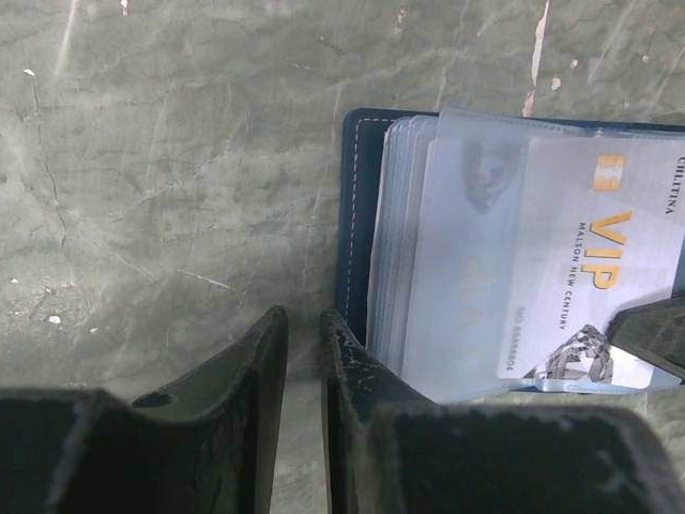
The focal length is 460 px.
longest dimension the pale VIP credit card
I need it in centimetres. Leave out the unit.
8.4
